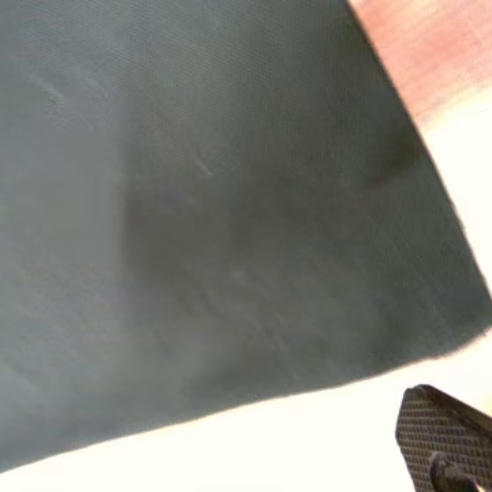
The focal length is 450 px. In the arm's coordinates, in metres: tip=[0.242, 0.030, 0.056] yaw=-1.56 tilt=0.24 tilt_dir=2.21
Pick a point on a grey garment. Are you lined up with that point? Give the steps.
Grey garment: pixel (105, 211)
Going straight down, the gripper lands at: (230, 244)
Offset right in the picture ≈ -0.044 m
Offset up in the picture ≈ 0.006 m
Picture right, in the arm's axes = (cos(yaw), sin(yaw)) = (cos(-1.56), sin(-1.56)) = (0.011, -1.000)
Picture up, in the arm's axes = (-sin(yaw), cos(yaw)) = (1.000, 0.011)
Move = offset right · picture right + offset up · picture up = -0.044 · (0.011, -1.000) + 0.006 · (1.000, 0.011) = (0.006, 0.044) m
Goal = tip + move = (0.242, 0.030) + (0.006, 0.044) = (0.248, 0.074) m
Distance to move = √(0.006² + 0.044²) = 0.044 m
Lined up (within 0.02 m)? 0.044 ≥ 0.02, so no
